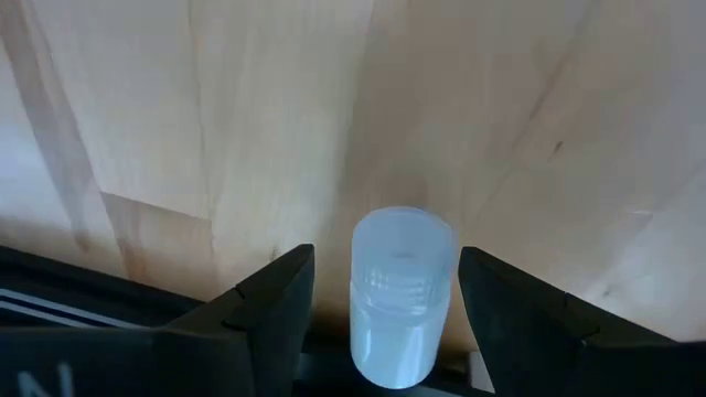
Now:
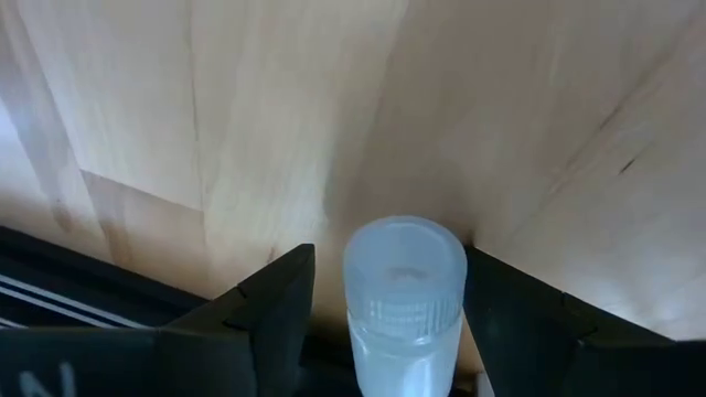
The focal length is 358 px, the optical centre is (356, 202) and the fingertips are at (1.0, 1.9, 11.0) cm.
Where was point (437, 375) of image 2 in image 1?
[427, 342]
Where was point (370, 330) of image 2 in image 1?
[373, 301]
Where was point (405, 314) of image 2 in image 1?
[406, 286]
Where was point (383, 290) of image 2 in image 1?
[386, 267]
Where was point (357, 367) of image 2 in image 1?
[355, 346]
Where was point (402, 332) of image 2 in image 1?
[402, 302]
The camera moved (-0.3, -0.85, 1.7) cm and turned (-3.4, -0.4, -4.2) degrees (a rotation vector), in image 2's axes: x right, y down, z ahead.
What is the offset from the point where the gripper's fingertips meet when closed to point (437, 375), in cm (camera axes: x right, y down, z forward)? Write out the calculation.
Same point in image 1: (427, 342)
Lens distortion: small
With the camera's turn undone = (427, 342) rotated by (3.4, 0.4, 4.2) degrees = (419, 323)
Parallax in y = 323 - 375 = -52 px
Pixels from centre = 323 - 202 = 121 px
Depth = (focal length · move down - pixels from centre · move ahead) / parallax = (358 · (-0.85) - 121 · 1.7) / (-52) = (-304.3 - 205.7) / (-52) = -510 / (-52) = 9.8 cm
Right of the camera = (x - centre x) · depth / focal length = (437 - 356) · 9.8 / 358 = 2.2 cm
Down from the camera = (y - centre y) · depth / focal length = (375 - 202) · 9.8 / 358 = 4.7 cm
From the fingertips = (right, down, depth) - fingertips = (2.2, 4.7, 9.8) - (1.0, 1.9, 11.0) = (1.2, 2.8, -1.2) cm
Between the fingers? no
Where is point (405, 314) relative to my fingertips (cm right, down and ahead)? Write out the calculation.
Same point in image 1: (406, 286)
Lens distortion: small
With the camera's turn undone = (406, 286) rotated by (3.4, 0.4, 4.2) degrees = (402, 267)
Parallax in y = 267 - 314 = -47 px
Pixels from centre = 267 - 202 = 65 px
Depth = (focal length · move down - pixels from centre · move ahead) / parallax = (358 · (-0.85) - 65 · 1.7) / (-47) = (-304.3 - 110.5) / (-47) = -414.8 / (-47) = 8.8 cm
Right of the camera = (x - centre x) · depth / focal length = (405 - 356) · 8.8 / 358 = 1.2 cm
Down from the camera = (y - centre y) · depth / focal length = (314 - 202) · 8.8 / 358 = 2.8 cm
From the fingertips = (right, down, depth) - fingertips = (1.2, 2.8, 8.8) - (1.0, 1.9, 11.0) = (0.2, 0.9, -2.2) cm
Between the fingers? yes
